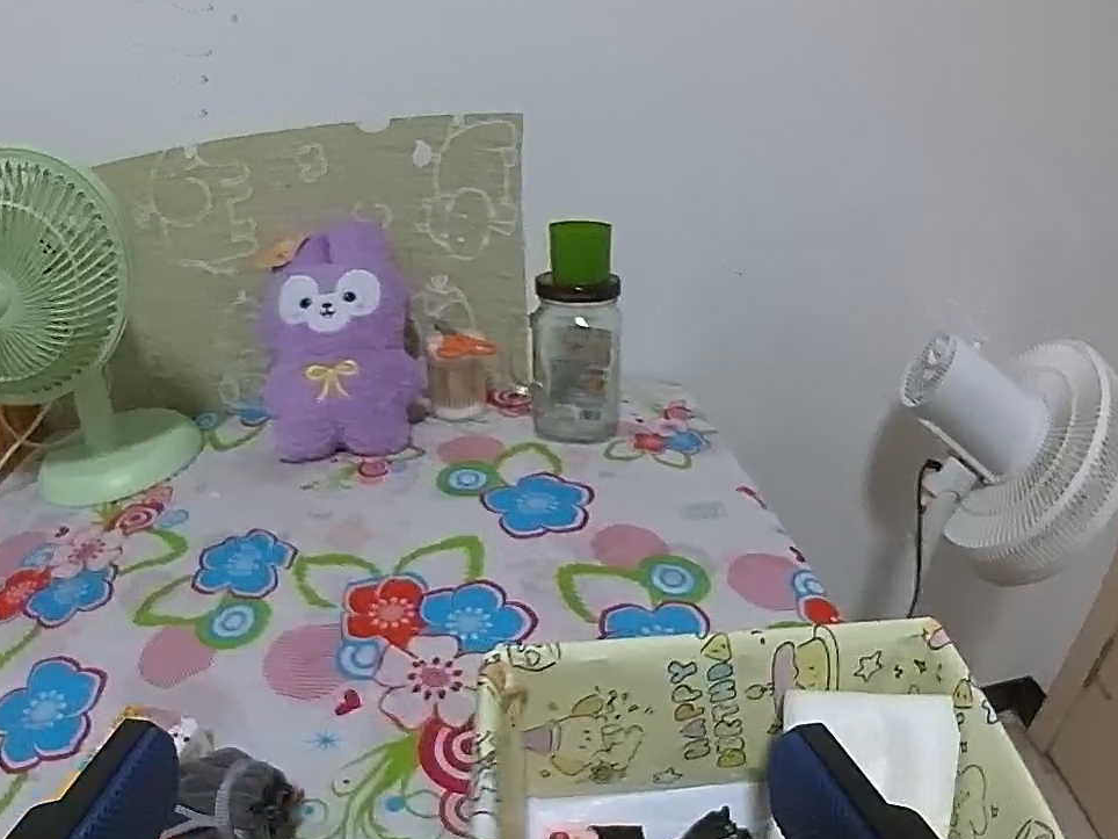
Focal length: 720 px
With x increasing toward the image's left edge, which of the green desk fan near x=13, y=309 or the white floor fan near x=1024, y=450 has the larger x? the green desk fan
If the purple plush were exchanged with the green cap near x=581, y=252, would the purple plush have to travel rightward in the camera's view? yes
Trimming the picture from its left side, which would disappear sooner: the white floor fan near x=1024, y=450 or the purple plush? the purple plush
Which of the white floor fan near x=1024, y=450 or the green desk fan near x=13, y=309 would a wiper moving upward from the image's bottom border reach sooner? the white floor fan
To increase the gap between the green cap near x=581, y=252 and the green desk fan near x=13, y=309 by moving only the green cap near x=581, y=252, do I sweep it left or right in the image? right
